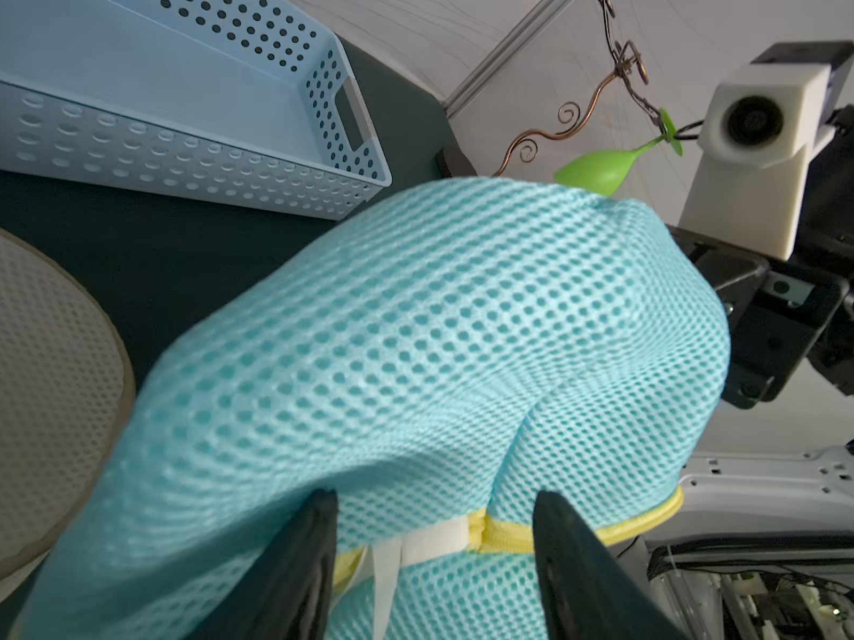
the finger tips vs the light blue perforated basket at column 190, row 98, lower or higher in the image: lower
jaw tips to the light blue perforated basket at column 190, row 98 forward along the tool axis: 32.6 cm
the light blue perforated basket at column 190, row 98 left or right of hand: left
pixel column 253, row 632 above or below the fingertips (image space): below
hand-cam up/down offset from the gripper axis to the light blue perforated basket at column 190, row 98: up: 10.1 cm
